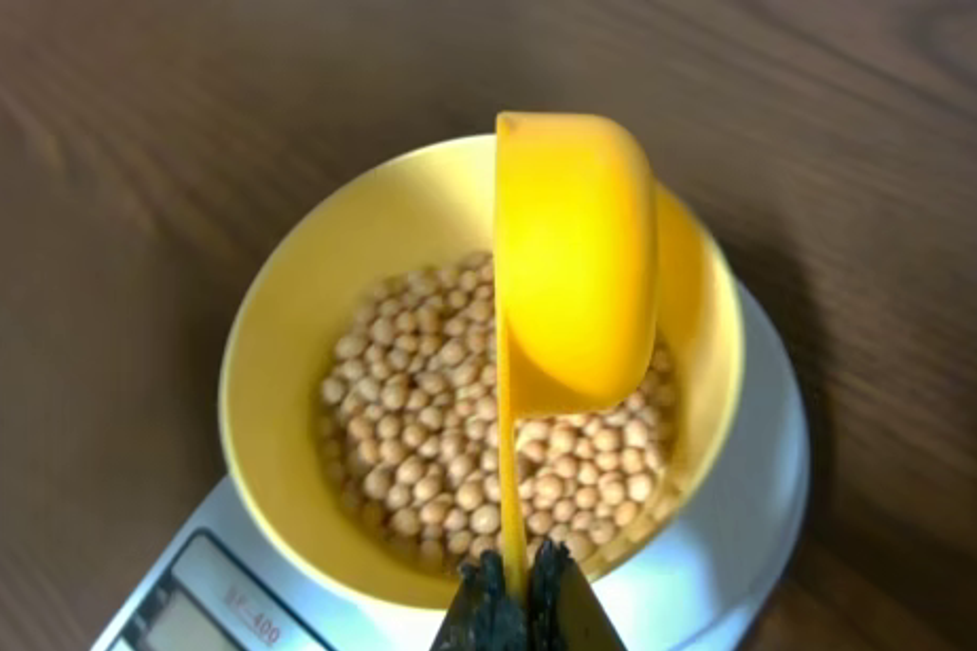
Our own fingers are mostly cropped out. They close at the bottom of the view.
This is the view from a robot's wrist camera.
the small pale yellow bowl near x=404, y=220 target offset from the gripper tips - 3 centimeters left; 3 centimeters up; 12 centimeters forward
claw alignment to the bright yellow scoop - 1 centimeter right; 5 centimeters up
